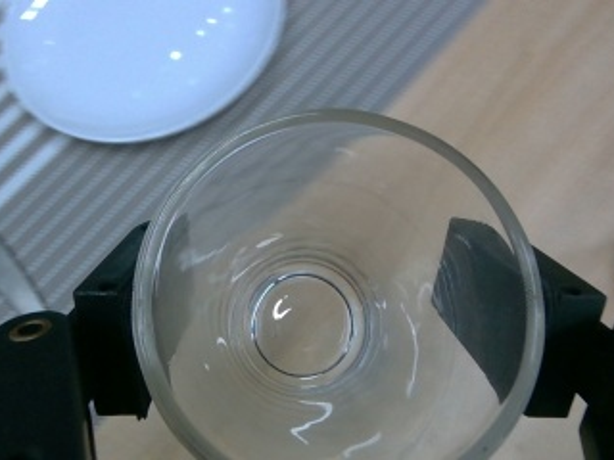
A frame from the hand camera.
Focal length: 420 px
The distance from the camera to the spot at (284, 52) is 11.5 in.
The spot at (545, 441) and the spot at (70, 240) sit about 11.7 in from each other.
Of the spot at (590, 246) and the spot at (292, 52), the one with the larger depth is the spot at (292, 52).
The camera is separated from the spot at (545, 441) by 8.7 in.
Measured in 3D, the distance from the spot at (292, 52) to the spot at (284, 52) is 0.2 in.
From the viewpoint of this photo, the spot at (501, 138) is 10.6 in away.
In camera coordinates, the spot at (150, 144) has a depth of 10.8 in.
The z-distance from the camera to the spot at (70, 240) is 10.2 in.
